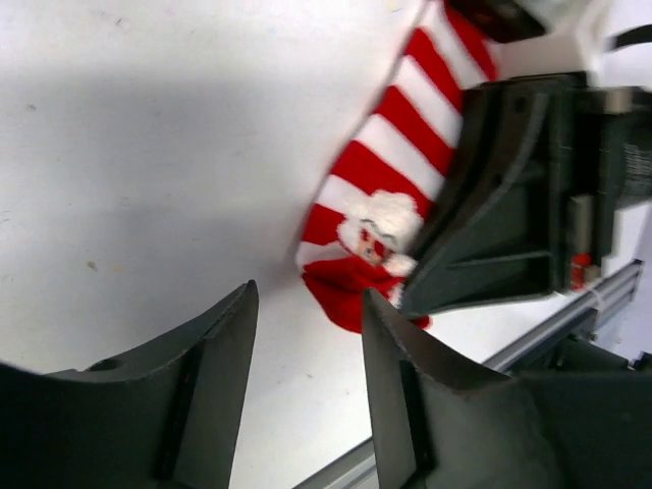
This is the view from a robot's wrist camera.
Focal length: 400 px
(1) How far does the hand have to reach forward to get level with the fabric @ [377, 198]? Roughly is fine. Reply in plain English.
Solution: The forward offset of the fabric @ [377, 198] from the gripper's fingertips along the gripper's axis is 0.06 m.
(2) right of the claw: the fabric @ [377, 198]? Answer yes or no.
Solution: Yes
